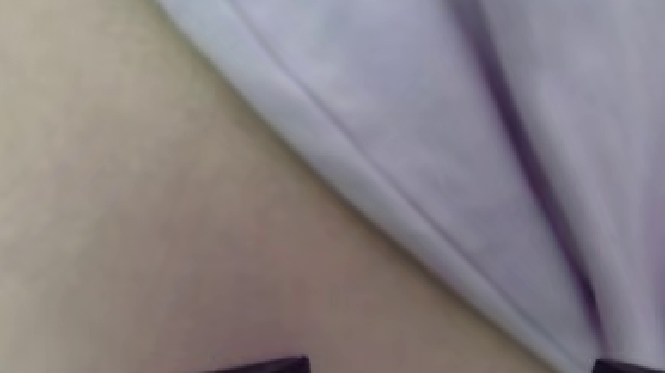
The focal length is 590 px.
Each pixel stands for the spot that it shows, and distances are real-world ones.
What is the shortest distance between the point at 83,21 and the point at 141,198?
0.125 ft

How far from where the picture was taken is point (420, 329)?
0.13m

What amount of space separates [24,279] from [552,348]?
0.391 ft

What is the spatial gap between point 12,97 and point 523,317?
0.396ft

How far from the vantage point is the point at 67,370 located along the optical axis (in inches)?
4.52

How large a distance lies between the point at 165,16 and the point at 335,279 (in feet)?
0.21

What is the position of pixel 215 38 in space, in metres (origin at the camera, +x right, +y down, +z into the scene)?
(-0.024, -0.029, 0.113)

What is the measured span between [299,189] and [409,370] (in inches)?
1.86

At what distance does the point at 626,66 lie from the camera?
0.11 meters

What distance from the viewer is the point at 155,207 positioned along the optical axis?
0.383 feet

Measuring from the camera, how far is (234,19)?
112 mm

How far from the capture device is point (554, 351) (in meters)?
0.13

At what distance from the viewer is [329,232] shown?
0.404ft

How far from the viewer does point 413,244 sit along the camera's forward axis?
0.404ft

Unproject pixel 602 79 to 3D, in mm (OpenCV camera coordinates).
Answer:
(53, -22, 109)

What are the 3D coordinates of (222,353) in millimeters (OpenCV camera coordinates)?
(-24, 34, 121)

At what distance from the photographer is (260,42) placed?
0.11 metres

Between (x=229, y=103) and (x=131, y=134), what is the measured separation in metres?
0.02
